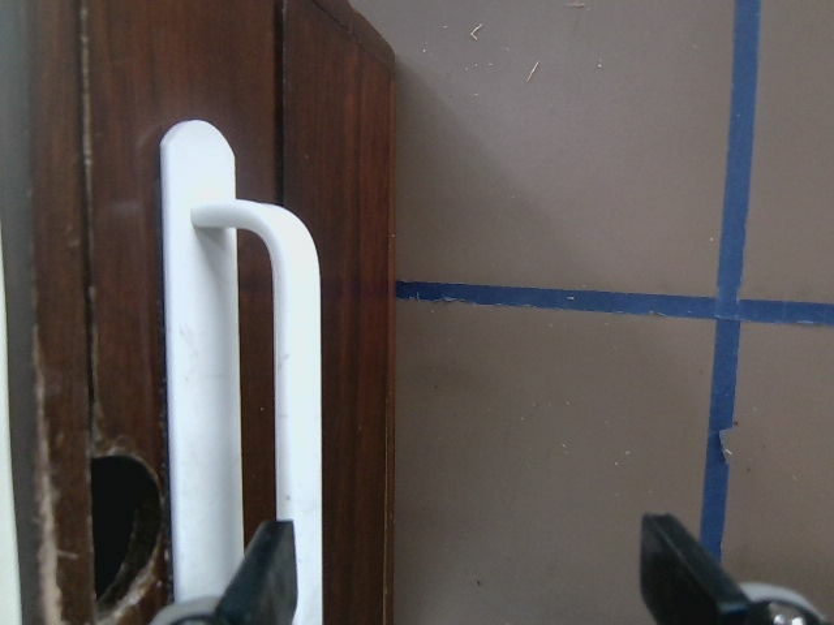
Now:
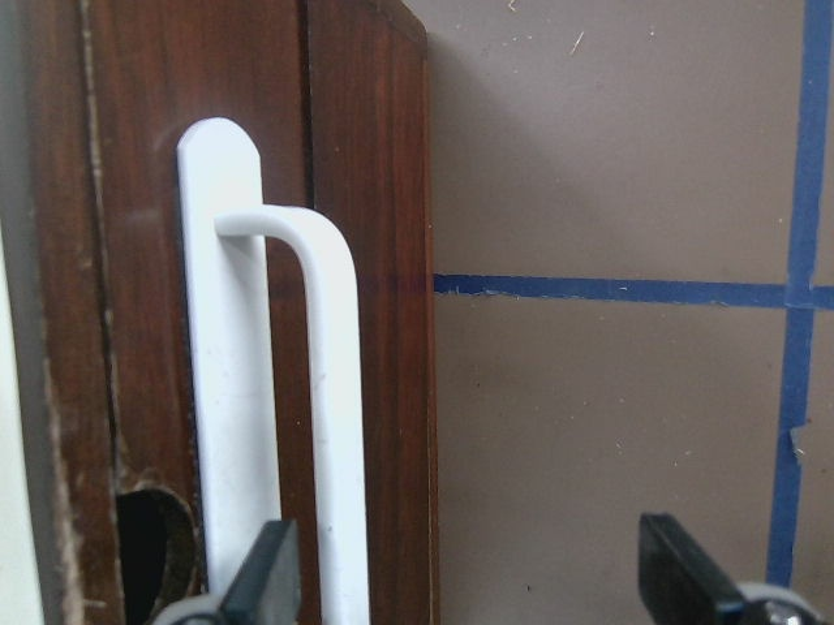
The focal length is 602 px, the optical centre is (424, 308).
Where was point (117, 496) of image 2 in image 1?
[92, 458]
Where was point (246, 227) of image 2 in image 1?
[220, 219]
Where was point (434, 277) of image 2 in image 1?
[396, 284]
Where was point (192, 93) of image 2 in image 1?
[175, 96]
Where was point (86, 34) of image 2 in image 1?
[84, 39]
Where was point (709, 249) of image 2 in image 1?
[648, 263]
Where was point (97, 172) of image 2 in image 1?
[87, 161]
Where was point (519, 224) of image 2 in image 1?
[476, 236]
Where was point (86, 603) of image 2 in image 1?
[60, 554]
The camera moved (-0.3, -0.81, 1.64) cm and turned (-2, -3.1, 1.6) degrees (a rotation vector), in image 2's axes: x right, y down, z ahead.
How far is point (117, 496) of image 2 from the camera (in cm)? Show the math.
Match in image 1: (92, 458)
Lens distortion: small
Corrected for the turn = (92, 458) rotated by (2, 3.1, -1.6) degrees = (140, 441)
Parallax in y = 441 - 496 = -55 px
Pixels from centre = 441 - 308 = 133 px
Depth = (focal length * move down - pixels from centre * move ahead) / parallax = (602 * (-0.81) - 133 * 1.64) / (-55) = (-487.62 - 218.12) / (-55) = -705.74 / (-55) = 12.8 cm
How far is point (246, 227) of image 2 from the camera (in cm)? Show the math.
Match in image 1: (220, 219)
Lens distortion: small
Corrected for the turn = (220, 219) rotated by (2, 3.1, -1.6) degrees = (252, 204)
Parallax in y = 204 - 227 = -23 px
Pixels from centre = 204 - 308 = -104 px
Depth = (focal length * move down - pixels from centre * move ahead) / parallax = (602 * (-0.81) - (-104) * 1.64) / (-23) = (-487.62 - (-170.56)) / (-23) = -317.06 / (-23) = 13.8 cm
